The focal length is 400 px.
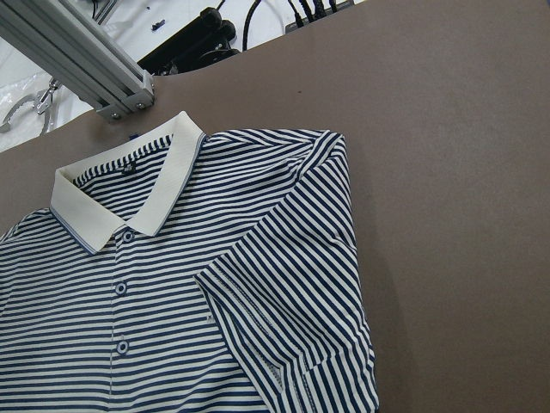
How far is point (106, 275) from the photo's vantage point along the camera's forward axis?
37.0 centimetres

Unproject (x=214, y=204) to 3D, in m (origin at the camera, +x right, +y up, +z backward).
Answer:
(-0.055, 0.001, -0.353)

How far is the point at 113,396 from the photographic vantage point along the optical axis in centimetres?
31.9

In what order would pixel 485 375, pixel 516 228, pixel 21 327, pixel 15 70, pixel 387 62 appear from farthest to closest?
pixel 15 70
pixel 21 327
pixel 387 62
pixel 516 228
pixel 485 375

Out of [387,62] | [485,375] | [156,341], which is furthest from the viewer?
[387,62]

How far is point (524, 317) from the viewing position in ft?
0.80

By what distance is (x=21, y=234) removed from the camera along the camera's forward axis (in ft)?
1.42

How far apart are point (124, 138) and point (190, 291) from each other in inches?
7.75

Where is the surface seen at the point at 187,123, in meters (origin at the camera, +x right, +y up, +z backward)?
(-0.086, 0.080, -0.388)

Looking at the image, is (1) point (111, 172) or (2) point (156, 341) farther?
(1) point (111, 172)

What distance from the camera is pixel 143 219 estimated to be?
1.211 ft

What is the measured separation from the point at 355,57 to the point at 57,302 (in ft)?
1.19

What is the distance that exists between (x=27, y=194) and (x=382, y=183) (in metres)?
0.40

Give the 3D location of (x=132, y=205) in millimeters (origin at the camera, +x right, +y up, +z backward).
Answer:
(-142, 0, -393)

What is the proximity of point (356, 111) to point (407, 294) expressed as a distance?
16.0cm

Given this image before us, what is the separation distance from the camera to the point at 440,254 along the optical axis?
276 millimetres

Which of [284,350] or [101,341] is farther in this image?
[101,341]

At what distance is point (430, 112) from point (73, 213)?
0.35 m

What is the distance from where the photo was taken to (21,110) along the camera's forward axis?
71.0 centimetres

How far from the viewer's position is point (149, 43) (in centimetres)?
65.3

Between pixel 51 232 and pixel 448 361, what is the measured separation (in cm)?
39.1

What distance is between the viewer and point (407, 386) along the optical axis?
0.833 ft
